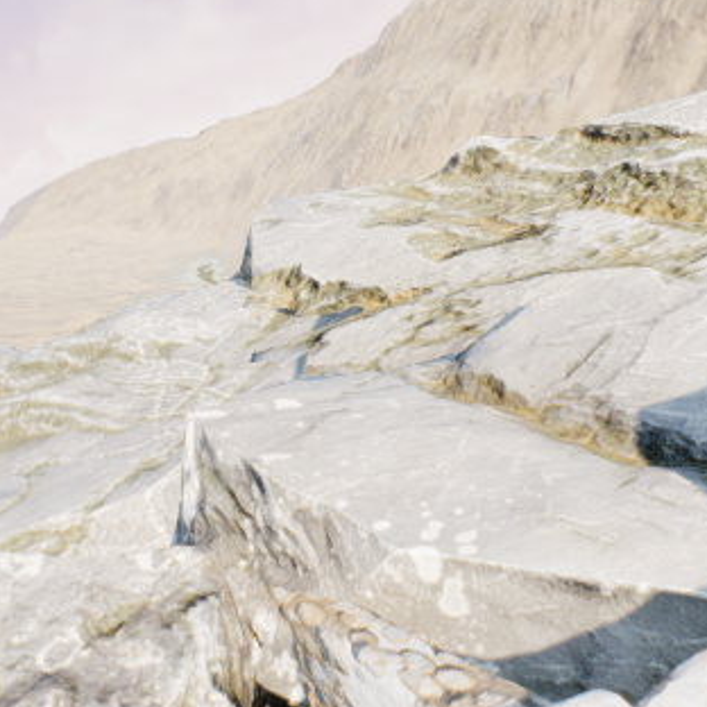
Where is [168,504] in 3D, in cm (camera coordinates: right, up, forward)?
(-238, -187, 941)

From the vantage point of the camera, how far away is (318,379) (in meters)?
8.78

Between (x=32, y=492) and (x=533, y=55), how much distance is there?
74.6 m

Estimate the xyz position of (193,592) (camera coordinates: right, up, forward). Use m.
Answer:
(-1.43, -2.07, 6.61)

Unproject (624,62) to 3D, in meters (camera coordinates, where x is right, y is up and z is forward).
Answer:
(22.40, 24.41, 58.92)

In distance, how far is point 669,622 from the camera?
543 cm

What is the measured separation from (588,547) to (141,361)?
10.2m

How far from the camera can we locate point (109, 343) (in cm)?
1490

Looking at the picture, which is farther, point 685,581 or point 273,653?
point 273,653

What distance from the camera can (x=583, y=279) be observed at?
10773 mm

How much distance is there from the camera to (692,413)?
22.1 feet

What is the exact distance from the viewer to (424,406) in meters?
7.69

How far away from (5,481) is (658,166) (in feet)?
39.8

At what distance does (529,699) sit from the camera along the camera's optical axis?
13.9 feet

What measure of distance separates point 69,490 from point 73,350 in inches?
236

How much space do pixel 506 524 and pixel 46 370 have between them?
12824mm

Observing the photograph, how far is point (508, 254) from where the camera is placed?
12022 mm

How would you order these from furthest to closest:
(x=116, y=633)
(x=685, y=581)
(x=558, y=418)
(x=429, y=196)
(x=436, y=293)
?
1. (x=429, y=196)
2. (x=436, y=293)
3. (x=558, y=418)
4. (x=116, y=633)
5. (x=685, y=581)

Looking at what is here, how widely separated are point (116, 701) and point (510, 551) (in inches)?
128

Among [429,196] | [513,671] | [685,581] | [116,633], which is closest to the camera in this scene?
[685,581]

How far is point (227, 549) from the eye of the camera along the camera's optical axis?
6981mm

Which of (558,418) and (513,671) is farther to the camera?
(558,418)
